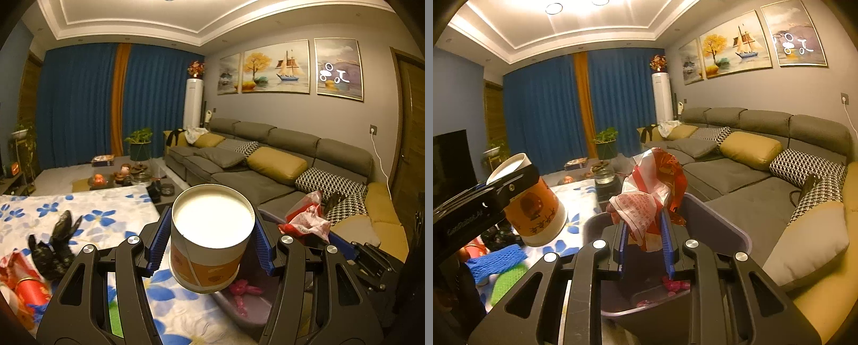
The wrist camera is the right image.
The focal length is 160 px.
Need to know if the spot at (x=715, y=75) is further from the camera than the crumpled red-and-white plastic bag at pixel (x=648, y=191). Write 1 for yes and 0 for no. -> 1
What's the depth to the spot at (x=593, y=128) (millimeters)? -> Approximately 3085 mm.
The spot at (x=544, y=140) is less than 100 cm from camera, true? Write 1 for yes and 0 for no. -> 0
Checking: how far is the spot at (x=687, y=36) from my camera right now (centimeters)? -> Approximately 203.4 cm.
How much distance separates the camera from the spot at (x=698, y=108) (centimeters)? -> Approximately 235.2 cm.
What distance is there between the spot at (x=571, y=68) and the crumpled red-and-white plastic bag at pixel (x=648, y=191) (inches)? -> Approximately 137.7 in.
